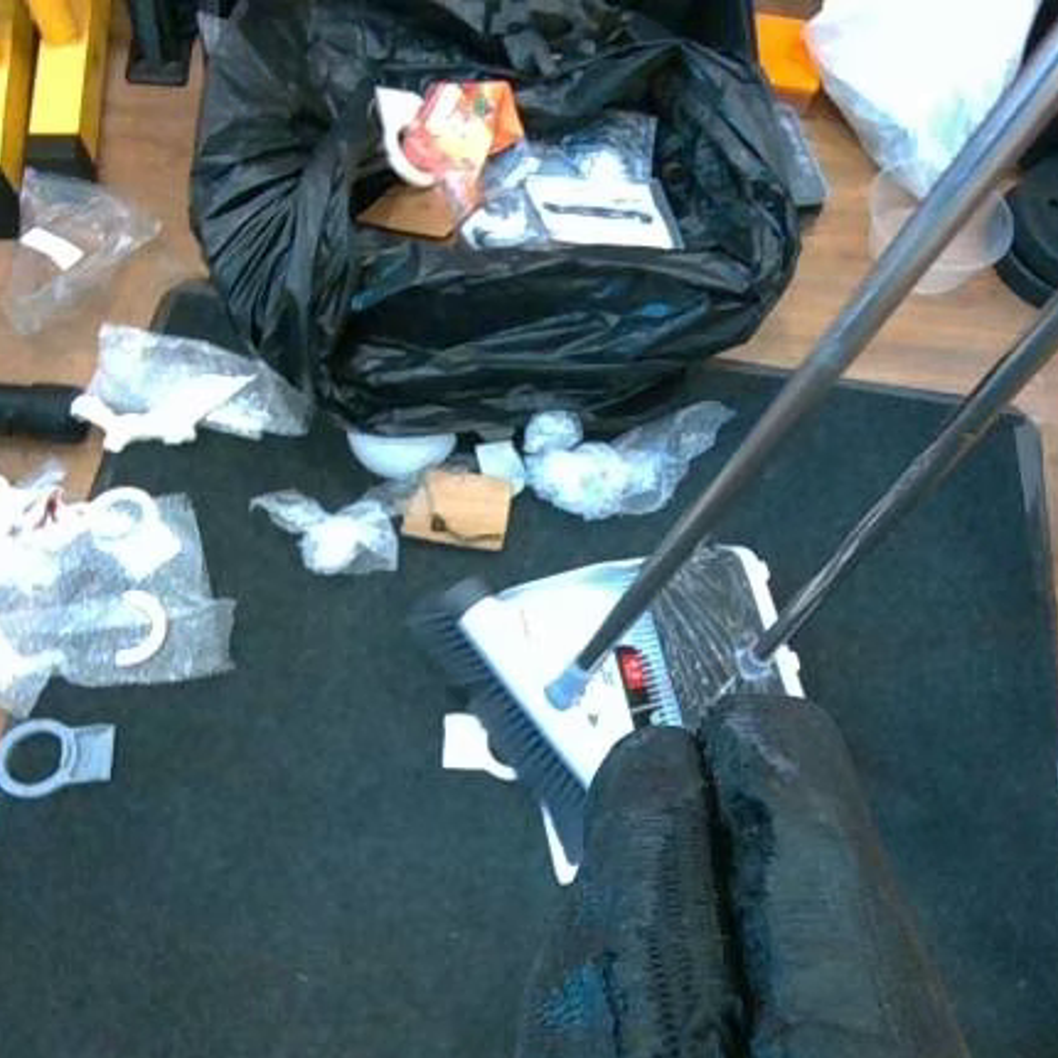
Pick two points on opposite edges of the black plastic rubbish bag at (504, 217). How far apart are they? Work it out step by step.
Real size: about 49.1 cm
Edges: (193, 217), (795, 217)
Size in pixels = 795 - 193 = 602 px
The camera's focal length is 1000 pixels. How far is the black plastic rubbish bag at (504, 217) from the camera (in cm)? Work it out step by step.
Depth = focal length * real size / size in pixels = 1000 * 49.1 / 602 = 81.6 cm
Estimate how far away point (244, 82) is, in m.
0.794
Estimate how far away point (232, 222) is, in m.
0.770
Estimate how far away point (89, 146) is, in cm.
101.2
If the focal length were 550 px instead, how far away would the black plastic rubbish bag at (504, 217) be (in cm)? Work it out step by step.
Depth = focal length * real size / size in pixels = 550 * 49.1 / 602 = 44.9 cm
